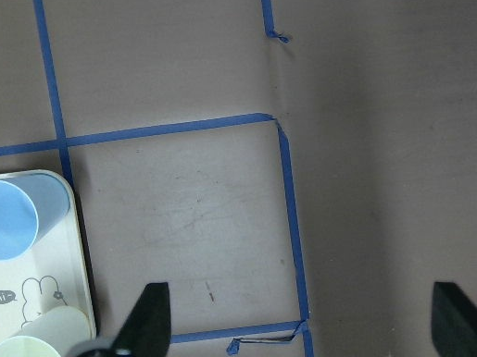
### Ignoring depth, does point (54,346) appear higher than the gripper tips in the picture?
No

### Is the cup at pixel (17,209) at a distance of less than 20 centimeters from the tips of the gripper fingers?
No

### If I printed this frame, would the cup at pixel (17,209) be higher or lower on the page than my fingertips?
Higher

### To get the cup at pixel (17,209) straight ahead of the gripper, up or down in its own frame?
Down

